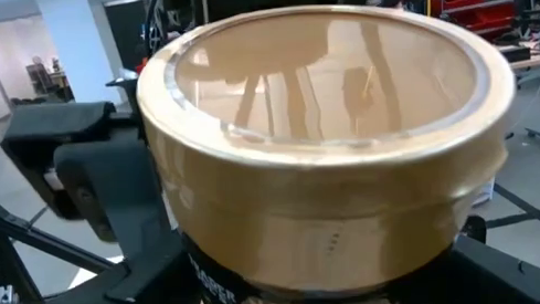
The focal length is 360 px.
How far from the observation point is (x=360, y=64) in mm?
87

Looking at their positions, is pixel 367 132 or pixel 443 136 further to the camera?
pixel 367 132

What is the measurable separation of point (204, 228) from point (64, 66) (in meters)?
5.71

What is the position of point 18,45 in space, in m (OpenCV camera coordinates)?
(-3.405, -1.430, 4.890)

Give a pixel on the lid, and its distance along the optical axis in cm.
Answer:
(319, 218), 5.3 cm

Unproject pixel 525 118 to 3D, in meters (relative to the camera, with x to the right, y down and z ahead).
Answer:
(2.237, -0.290, 3.123)

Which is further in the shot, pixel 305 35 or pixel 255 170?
pixel 305 35

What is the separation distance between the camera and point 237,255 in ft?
0.20

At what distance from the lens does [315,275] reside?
0.196ft

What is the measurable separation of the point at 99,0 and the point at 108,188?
17.739ft

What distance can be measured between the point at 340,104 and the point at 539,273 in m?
0.05

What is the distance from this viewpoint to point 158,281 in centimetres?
6.7

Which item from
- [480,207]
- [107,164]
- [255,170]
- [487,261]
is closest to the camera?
[255,170]

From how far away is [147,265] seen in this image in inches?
2.81

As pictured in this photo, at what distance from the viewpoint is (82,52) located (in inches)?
192.15

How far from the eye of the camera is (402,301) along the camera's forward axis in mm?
68

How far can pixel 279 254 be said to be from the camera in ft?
0.19
